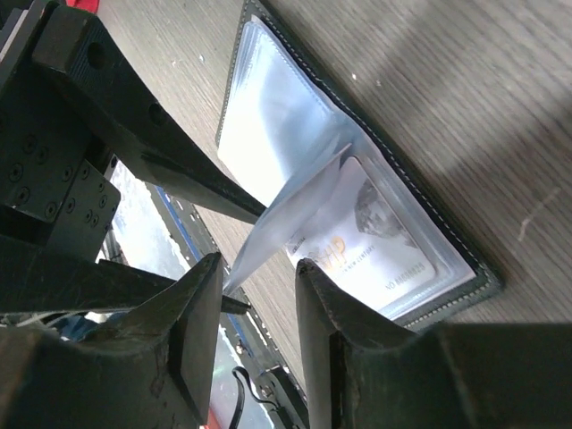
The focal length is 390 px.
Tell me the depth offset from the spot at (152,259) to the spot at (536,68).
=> -0.501 m
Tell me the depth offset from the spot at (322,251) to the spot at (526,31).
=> -0.089 m
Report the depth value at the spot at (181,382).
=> 0.075 m
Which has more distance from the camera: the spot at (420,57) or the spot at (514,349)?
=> the spot at (420,57)
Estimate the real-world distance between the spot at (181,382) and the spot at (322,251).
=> 0.119 m
